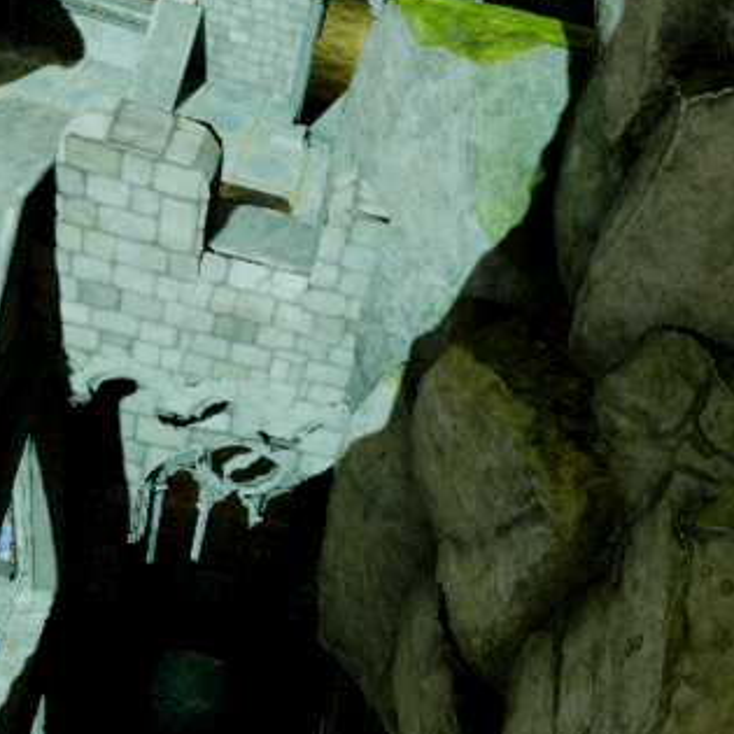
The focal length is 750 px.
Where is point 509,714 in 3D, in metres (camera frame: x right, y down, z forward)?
(1.01, 2.42, 5.45)

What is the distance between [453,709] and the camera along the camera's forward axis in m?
5.72

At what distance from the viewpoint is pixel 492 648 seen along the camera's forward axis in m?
5.61

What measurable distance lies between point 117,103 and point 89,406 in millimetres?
4797

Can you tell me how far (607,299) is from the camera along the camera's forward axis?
513 cm

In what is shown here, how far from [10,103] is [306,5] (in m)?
5.75

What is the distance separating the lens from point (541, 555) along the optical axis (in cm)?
526

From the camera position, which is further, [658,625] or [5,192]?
[5,192]

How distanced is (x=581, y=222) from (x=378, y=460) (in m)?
2.80

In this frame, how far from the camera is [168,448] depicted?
10.8 m

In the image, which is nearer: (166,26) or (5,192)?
(5,192)

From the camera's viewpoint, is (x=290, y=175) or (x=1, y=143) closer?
(x=1, y=143)

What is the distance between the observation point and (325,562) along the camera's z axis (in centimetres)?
938

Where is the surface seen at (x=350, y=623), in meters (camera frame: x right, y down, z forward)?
(-0.18, 3.08, 9.43)

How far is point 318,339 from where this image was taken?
25.9 feet

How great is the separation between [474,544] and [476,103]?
351 centimetres

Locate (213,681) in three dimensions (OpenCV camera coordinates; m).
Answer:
(-3.89, 7.95, 20.10)

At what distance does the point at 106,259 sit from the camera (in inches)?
291

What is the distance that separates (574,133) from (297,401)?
4373 millimetres

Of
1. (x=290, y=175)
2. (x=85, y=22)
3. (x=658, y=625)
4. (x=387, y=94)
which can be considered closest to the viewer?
(x=658, y=625)

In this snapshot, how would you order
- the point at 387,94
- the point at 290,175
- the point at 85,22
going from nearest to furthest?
the point at 387,94
the point at 290,175
the point at 85,22

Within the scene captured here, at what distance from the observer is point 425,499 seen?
6606 millimetres

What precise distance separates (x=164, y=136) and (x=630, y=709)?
567 centimetres
